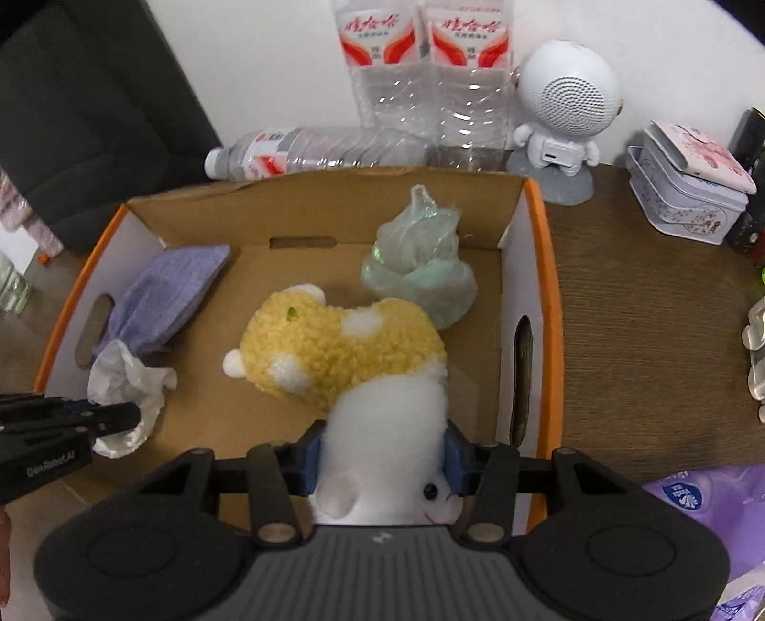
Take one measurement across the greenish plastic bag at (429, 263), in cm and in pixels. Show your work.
Real span ≈ 6.6 cm
Edge pixels: (380, 227), (475, 296)
Span in pixels = √((475 - 380)² + (296 - 227)²) = 117 px
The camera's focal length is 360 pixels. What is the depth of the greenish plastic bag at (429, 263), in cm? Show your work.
Distance from the camera = focal length · real span / span in pixels = 360 · 6.6 / 117 = 20.3 cm
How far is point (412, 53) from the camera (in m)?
0.184
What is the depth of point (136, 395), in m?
0.193
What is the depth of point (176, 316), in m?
0.219
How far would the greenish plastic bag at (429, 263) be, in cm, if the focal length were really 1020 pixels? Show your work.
Distance from the camera = focal length · real span / span in pixels = 1020 · 6.6 / 117 = 57.5 cm
